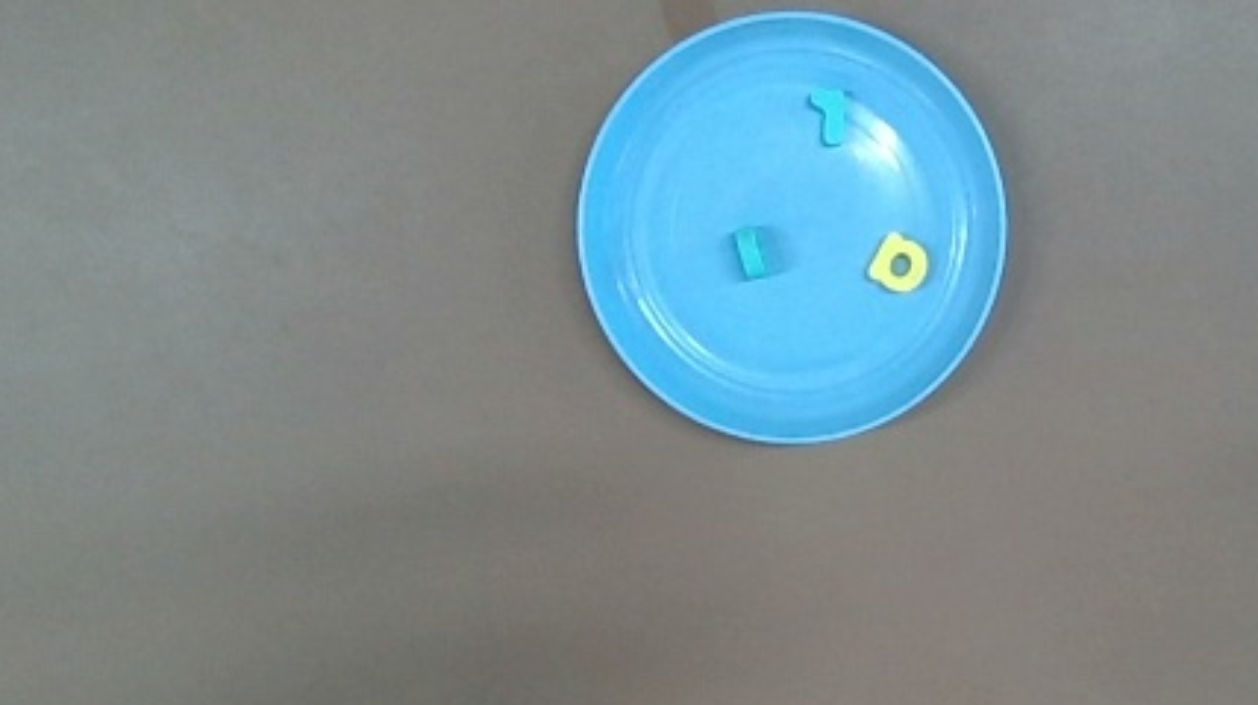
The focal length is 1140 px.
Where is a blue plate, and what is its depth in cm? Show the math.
Pixel: (795, 201)
Edge pixels: (642, 78), (942, 377)
Span in the image = sqrt((942 - 642)^2 + (377 - 78)^2) = 424 px
True span: about 19.5 cm
Distance = focal length * true span / span in the image = 1140 * 19.5 / 424 = 52.4 cm
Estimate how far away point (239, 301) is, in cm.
55.8
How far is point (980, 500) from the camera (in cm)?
56.7
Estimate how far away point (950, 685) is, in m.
0.581
